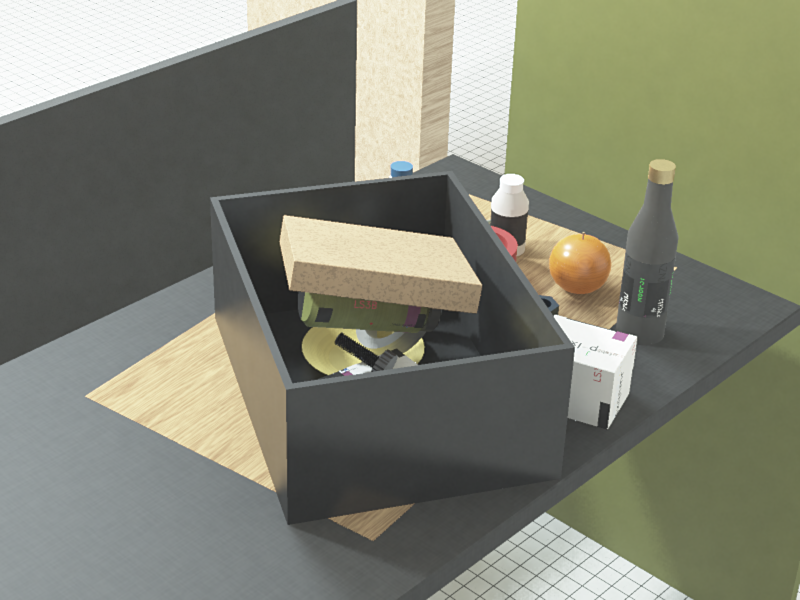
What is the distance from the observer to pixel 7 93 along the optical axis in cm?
406.8

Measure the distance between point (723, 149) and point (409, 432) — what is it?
2.640ft

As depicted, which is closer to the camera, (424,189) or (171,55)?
(424,189)

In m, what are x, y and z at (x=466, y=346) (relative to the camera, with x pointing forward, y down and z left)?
(1.821, 0.056, -0.080)

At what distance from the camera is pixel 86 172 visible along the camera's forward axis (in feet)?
6.677

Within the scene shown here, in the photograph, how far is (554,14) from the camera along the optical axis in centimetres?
221.9

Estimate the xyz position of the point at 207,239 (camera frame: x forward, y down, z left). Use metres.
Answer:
(2.262, -0.091, 0.289)

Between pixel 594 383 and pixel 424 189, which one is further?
pixel 424 189

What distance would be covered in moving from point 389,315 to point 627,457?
91.4cm

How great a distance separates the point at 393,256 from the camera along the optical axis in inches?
64.56

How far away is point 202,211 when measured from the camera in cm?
223.1

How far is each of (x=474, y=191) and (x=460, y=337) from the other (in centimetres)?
38.8

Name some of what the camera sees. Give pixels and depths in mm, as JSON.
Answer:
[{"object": "bottle", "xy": [511, 209], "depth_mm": 1972}, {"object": "box", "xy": [377, 265], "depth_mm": 1593}]

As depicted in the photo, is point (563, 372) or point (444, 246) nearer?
point (563, 372)

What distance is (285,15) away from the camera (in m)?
3.293

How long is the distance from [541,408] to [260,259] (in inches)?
17.55

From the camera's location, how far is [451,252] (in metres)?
1.700

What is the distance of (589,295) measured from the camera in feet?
6.347
